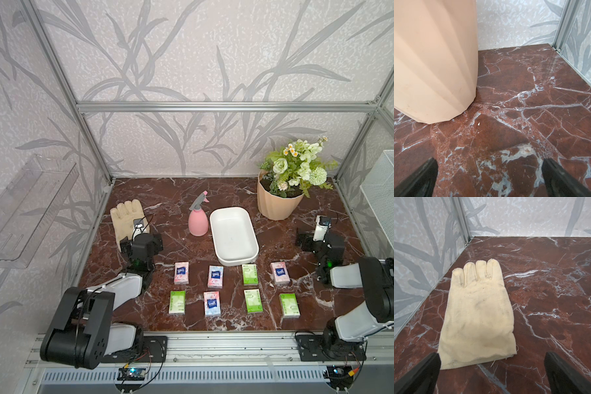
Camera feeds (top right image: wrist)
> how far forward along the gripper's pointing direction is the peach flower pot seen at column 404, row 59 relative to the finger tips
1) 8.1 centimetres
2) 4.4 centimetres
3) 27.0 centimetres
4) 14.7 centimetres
2
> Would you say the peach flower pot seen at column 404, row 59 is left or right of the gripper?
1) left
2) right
1
